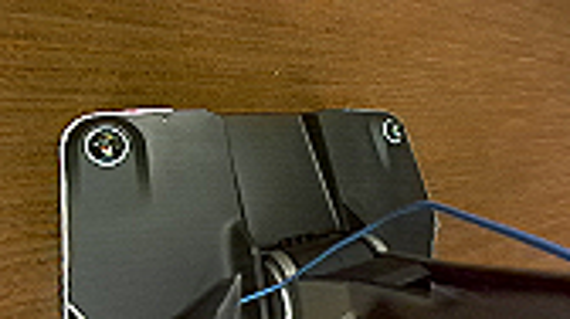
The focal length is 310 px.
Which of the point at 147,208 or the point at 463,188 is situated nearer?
the point at 147,208

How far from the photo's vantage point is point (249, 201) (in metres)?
0.523

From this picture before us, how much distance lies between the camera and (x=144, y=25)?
79.2cm

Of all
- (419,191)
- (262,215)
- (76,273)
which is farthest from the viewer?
(419,191)

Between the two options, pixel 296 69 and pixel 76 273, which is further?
pixel 296 69

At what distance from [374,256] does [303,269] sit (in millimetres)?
116

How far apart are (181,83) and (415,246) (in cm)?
66.7

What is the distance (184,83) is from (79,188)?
456mm

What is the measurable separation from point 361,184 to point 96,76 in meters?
0.652

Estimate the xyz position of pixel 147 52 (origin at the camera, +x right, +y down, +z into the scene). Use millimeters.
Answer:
(-348, -271, 782)

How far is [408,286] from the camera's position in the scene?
0.295m

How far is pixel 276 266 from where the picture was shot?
1.335ft

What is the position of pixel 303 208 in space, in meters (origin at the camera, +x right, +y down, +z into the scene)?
(0.034, 0.089, 0.559)

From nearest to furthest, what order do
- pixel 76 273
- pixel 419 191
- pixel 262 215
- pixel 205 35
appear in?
pixel 76 273 < pixel 262 215 < pixel 419 191 < pixel 205 35

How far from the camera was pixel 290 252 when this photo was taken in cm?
41.8

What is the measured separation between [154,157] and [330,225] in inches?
12.75

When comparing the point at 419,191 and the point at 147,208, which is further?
the point at 419,191

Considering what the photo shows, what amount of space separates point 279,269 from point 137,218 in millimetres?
208

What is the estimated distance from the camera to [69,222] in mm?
392

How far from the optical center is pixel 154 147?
18.12 inches

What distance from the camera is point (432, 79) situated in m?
1.101

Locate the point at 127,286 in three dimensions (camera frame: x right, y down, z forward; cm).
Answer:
(-20.5, 16.6, 40.1)

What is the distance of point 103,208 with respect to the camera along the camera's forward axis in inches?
16.23
